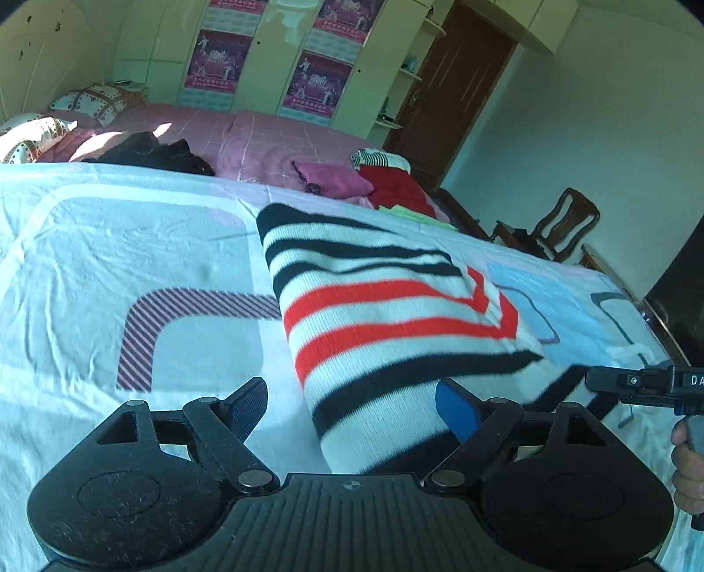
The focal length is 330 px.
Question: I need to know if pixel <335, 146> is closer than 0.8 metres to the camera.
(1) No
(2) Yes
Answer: 1

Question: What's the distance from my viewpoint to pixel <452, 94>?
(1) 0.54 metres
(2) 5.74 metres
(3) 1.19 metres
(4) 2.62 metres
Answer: 4

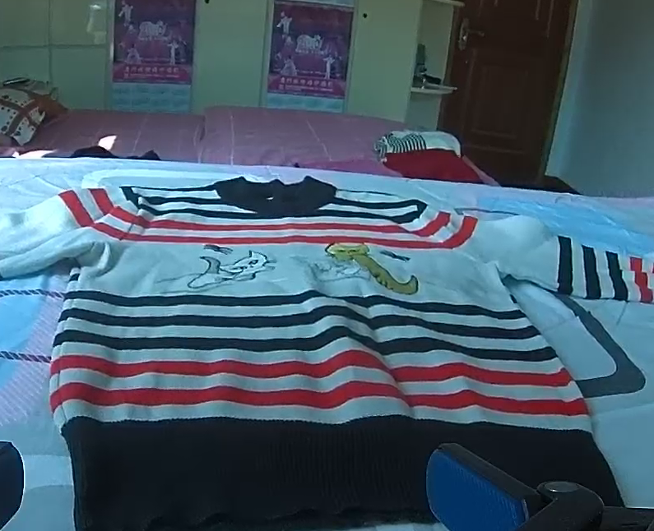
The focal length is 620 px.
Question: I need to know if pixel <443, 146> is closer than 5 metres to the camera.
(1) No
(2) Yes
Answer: 2

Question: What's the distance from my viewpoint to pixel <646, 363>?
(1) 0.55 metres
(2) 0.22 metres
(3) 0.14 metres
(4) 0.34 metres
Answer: 1

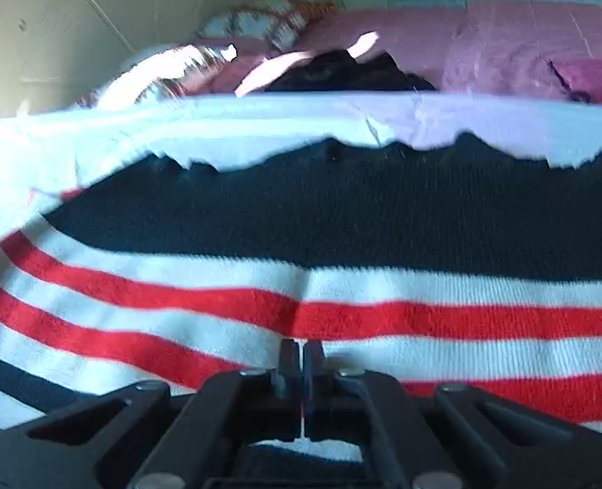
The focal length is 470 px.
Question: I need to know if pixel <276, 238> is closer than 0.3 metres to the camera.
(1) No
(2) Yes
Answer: 2

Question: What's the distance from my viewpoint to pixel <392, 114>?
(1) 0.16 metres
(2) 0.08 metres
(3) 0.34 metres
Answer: 3

